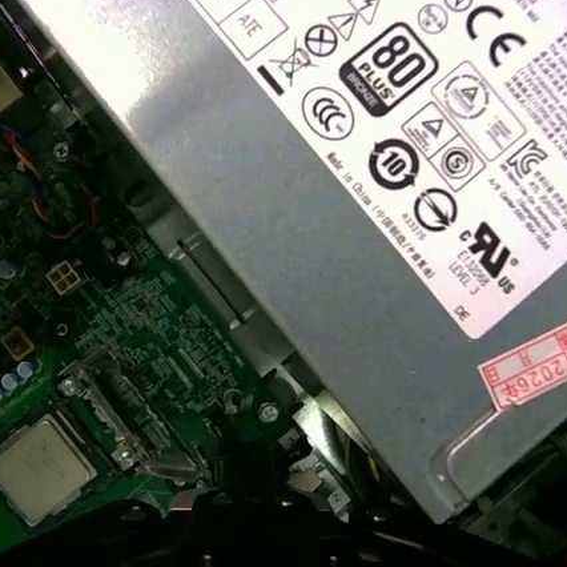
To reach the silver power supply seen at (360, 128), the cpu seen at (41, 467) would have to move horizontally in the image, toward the right.
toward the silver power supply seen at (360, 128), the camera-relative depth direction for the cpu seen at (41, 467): closer
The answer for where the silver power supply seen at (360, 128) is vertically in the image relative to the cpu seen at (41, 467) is up.
